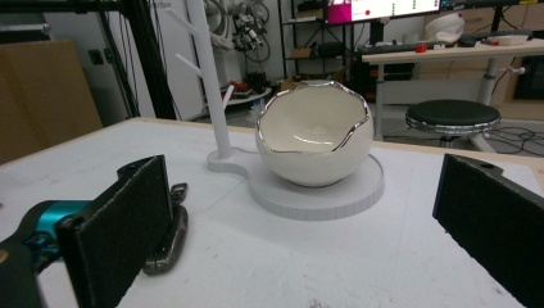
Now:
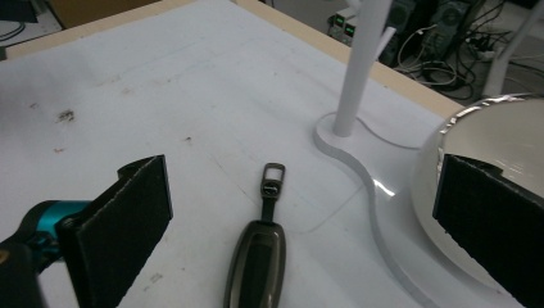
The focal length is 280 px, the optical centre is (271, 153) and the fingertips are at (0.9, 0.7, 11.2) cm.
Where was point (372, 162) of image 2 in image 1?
[247, 163]
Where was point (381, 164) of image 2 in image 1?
[253, 164]
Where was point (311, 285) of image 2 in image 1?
[210, 232]
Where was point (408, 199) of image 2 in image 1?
[269, 169]
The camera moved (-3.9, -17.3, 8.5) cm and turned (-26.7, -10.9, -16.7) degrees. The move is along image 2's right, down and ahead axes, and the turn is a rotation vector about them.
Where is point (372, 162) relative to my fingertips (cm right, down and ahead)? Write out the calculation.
In image 1: (247, 163)
Lens distortion: small
With the camera's turn undone = (247, 163) rotated by (26.7, 10.9, 16.7) degrees = (320, 26)
Parallax in y = 26 − 162 = -136 px
Pixels from centre = 26 − 153 = -127 px
Depth = (focal length × move down − pixels from centre × move ahead) / parallax = (280 × (-17.3) − (-127) × 8.5) / (-136) = (-4844 − (-1079.5)) / (-136) = -3764.5 / (-136) = 27.7 cm
Right of the camera = (x − centre x) × depth / focal length = (372 − 271) × 27.7 / 280 = 10.0 cm
Down from the camera = (y − centre y) × depth / focal length = (162 − 153) × 27.7 / 280 = 0.9 cm
Offset = (right, down, depth) − fingertips = (10.0, 0.9, 27.7) − (0.9, 0.7, 11.2) = (9.1, 0.2, 16.5) cm
Between the fingers? no
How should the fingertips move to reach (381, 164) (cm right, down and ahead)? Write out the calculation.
In image 1: (253, 164)
Lens distortion: small
With the camera's turn undone = (253, 164) rotated by (26.7, 10.9, 16.7) degrees = (326, 29)
Parallax in y = 29 − 164 = -135 px
Pixels from centre = 29 − 153 = -124 px
Depth = (focal length × move down − pixels from centre × move ahead) / parallax = (280 × (-17.3) − (-124) × 8.5) / (-135) = (-4844 − (-1054)) / (-135) = -3790 / (-135) = 28.1 cm
Right of the camera = (x − centre x) × depth / focal length = (381 − 271) × 28.1 / 280 = 11.0 cm
Down from the camera = (y − centre y) × depth / focal length = (164 − 153) × 28.1 / 280 = 1.1 cm
Offset = (right, down, depth) − fingertips = (11.0, 1.1, 28.1) − (0.9, 0.7, 11.2) = (10.1, 0.4, 16.9) cm
Between the fingers? no
